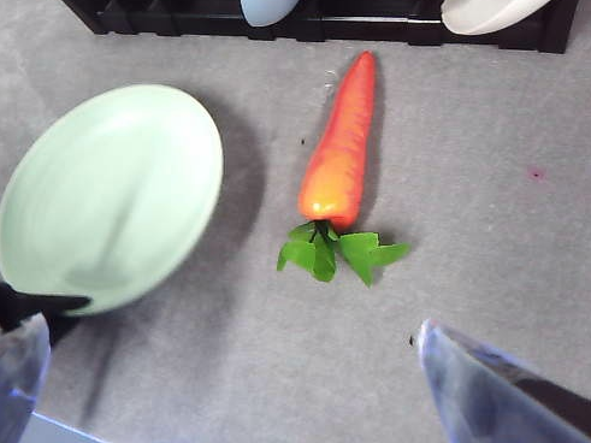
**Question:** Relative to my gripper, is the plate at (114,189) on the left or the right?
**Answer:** Left, I think.

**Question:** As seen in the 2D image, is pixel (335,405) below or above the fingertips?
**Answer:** Pixel (335,405) appears below the fingertips in the 2D image.

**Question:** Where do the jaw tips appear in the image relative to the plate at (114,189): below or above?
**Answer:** The jaw tips appear below the plate at (114,189) in the image.

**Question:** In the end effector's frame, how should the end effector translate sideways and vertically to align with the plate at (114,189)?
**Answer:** You'd move 101 millimeters left and 58 millimeters down.

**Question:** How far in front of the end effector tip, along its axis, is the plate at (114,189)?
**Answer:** 314 millimeters.

